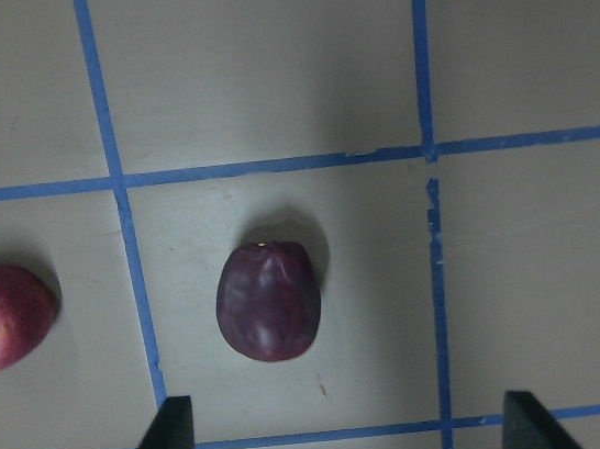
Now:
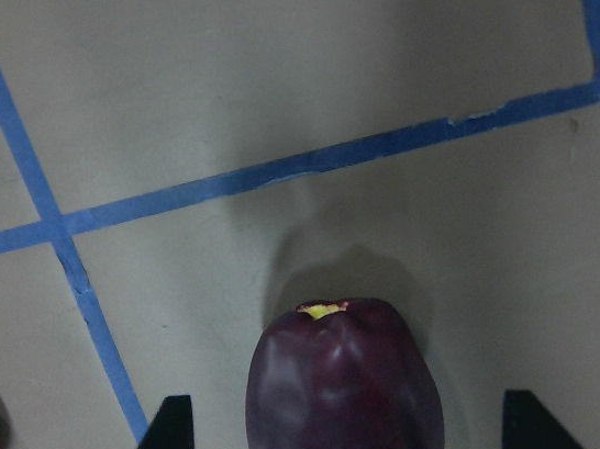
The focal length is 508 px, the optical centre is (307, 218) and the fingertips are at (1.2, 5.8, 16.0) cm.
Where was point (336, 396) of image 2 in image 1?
[267, 285]
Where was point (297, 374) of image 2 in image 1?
[247, 273]
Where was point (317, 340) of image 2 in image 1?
[260, 255]
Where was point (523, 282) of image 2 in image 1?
[379, 249]
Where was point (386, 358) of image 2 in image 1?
[295, 269]
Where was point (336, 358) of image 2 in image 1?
[269, 264]
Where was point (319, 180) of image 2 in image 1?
[273, 176]
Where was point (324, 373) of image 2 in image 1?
[262, 272]
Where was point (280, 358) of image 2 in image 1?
[239, 264]
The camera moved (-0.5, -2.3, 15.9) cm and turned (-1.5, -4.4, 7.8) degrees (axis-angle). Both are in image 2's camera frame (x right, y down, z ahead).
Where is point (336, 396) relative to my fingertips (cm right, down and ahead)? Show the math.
Match in image 1: (267, 285)
Lens distortion: small
Corrected for the turn = (267, 285) rotated by (1.5, 4.4, -7.8) degrees = (315, 274)
Parallax in y = 274 - 396 = -122 px
Pixels from centre = 274 - 218 = 56 px
Depth = (focal length · move down - pixels from centre · move ahead) / parallax = (508 · (-2.3) - 56 · 15.9) / (-122) = (-1168.4 - 890.4) / (-122) = -2058.8 / (-122) = 16.9 cm
Right of the camera = (x - centre x) · depth / focal length = (336 - 307) · 16.9 / 508 = 1.0 cm
Down from the camera = (y - centre y) · depth / focal length = (396 - 218) · 16.9 / 508 = 5.9 cm
From the fingertips = (right, down, depth) - fingertips = (1.0, 5.9, 16.9) - (1.2, 5.8, 16.0) = (-0.2, 0.1, 0.9) cm
Between the fingers? maybe
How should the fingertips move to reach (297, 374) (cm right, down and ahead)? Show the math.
Match in image 1: (247, 273)
Lens distortion: small
Corrected for the turn = (247, 273) rotated by (1.5, 4.4, -7.8) degrees = (293, 264)
Parallax in y = 264 - 374 = -110 px
Pixels from centre = 264 - 218 = 46 px
Depth = (focal length · move down - pixels from centre · move ahead) / parallax = (508 · (-2.3) - 46 · 15.9) / (-110) = (-1168.4 - 731.4) / (-110) = -1899.8 / (-110) = 17.3 cm
Right of the camera = (x - centre x) · depth / focal length = (297 - 307) · 17.3 / 508 = -0.3 cm
Down from the camera = (y - centre y) · depth / focal length = (374 - 218) · 17.3 / 508 = 5.3 cm
From the fingertips = (right, down, depth) - fingertips = (-0.3, 5.3, 17.3) - (1.2, 5.8, 16.0) = (-1.5, -0.5, 1.3) cm
Between the fingers? maybe
